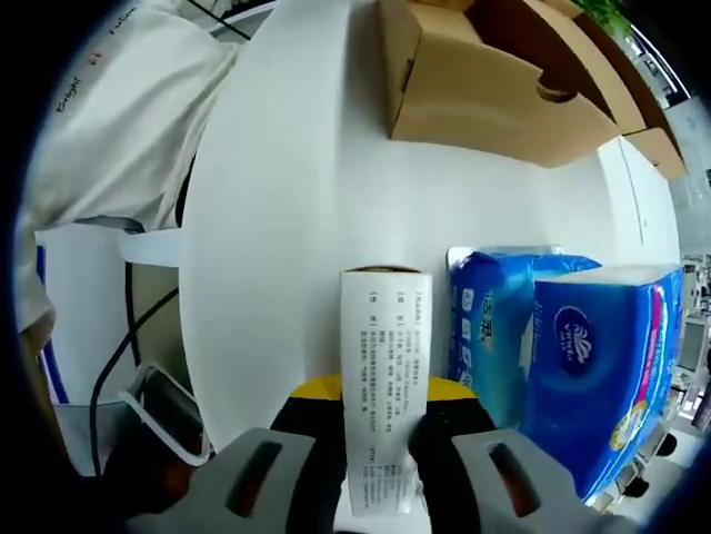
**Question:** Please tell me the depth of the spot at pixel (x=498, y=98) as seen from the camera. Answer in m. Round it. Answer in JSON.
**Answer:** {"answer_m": 0.09}

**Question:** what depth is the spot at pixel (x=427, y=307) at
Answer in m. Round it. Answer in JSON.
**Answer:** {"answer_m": 0.07}

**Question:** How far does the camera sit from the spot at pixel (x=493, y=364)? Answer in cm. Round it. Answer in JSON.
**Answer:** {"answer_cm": 10}

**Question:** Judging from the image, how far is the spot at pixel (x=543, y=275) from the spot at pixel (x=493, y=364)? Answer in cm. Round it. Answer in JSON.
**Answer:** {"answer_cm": 5}

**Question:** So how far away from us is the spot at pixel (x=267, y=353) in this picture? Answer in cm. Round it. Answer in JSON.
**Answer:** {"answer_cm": 13}

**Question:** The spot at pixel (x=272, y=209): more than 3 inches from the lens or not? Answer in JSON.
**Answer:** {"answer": true}

